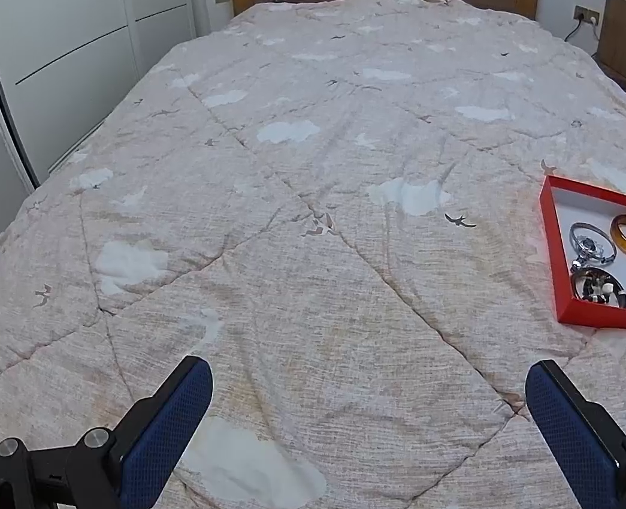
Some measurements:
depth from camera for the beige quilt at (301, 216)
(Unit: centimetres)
42.2 cm
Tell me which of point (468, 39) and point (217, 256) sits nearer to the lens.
Point (217, 256)
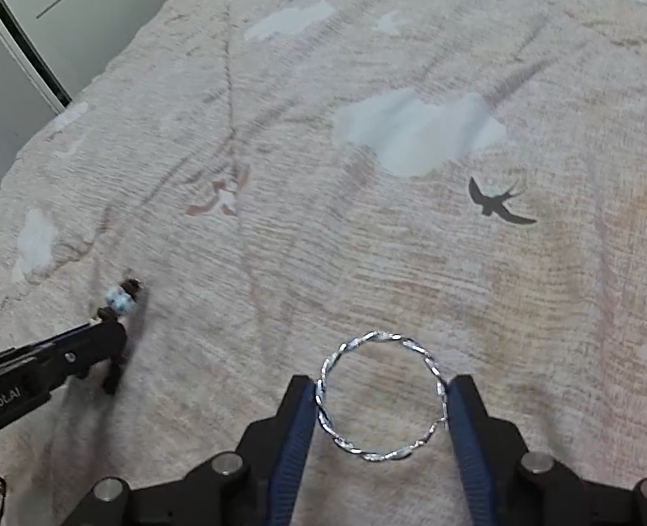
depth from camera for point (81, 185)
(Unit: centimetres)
32.4 cm
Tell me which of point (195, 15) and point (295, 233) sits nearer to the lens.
Point (295, 233)
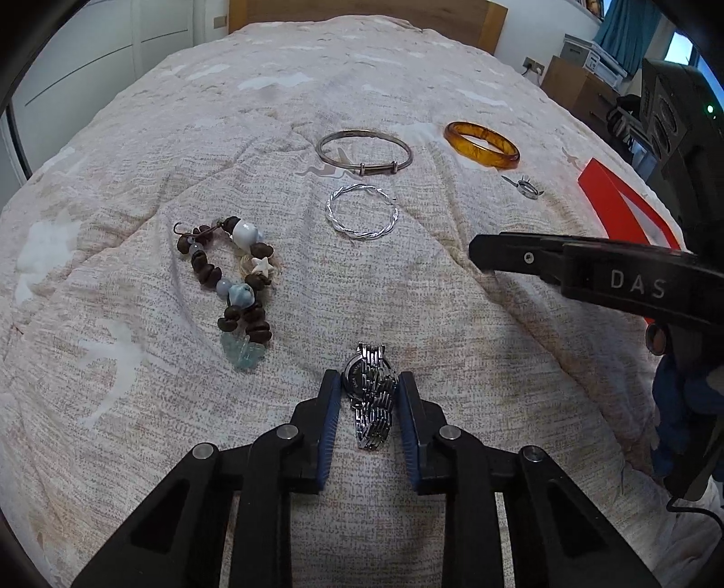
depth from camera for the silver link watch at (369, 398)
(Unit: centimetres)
10.1 cm
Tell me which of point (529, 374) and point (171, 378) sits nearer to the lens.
Point (171, 378)
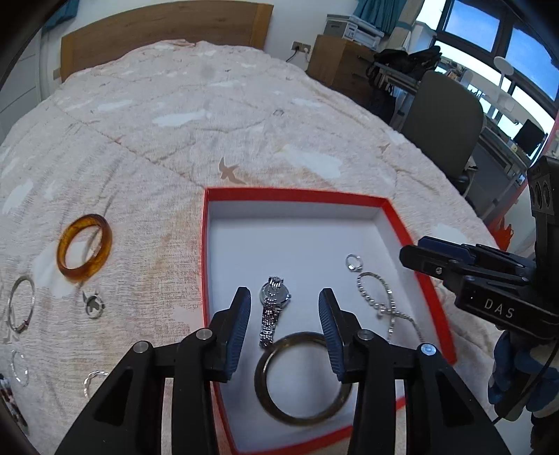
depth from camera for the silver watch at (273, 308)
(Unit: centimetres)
16.2 cm
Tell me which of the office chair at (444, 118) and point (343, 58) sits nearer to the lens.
The office chair at (444, 118)
